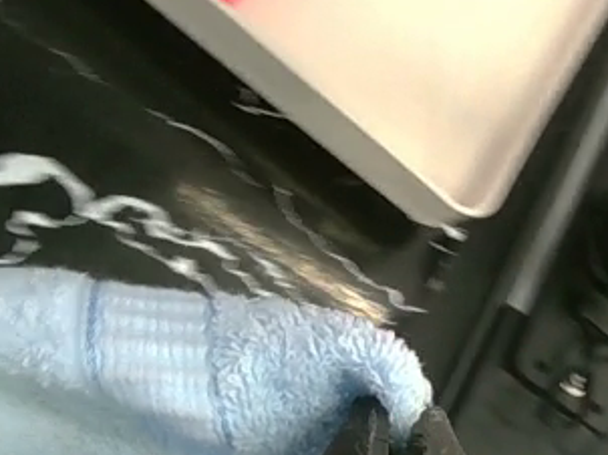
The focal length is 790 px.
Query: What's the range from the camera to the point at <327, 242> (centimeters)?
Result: 36.2 cm
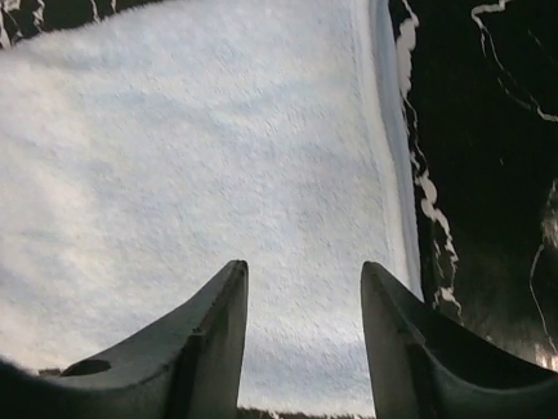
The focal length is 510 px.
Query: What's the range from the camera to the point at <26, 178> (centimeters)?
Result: 28.9 cm
